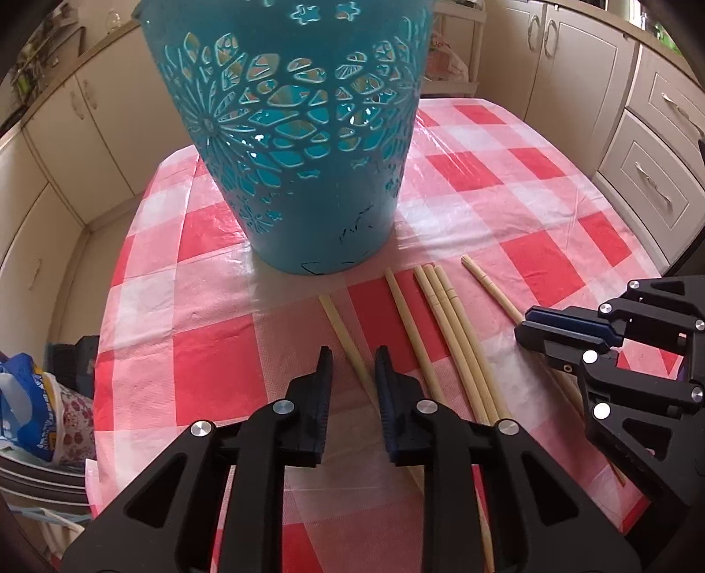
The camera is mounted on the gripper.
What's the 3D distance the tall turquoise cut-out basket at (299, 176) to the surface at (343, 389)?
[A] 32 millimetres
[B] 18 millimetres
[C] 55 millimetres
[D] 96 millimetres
D
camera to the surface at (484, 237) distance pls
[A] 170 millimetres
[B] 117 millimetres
A
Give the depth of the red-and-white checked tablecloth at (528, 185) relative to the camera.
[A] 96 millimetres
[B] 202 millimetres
B
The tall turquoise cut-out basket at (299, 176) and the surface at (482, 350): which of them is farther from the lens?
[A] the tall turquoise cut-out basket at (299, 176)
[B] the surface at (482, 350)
B
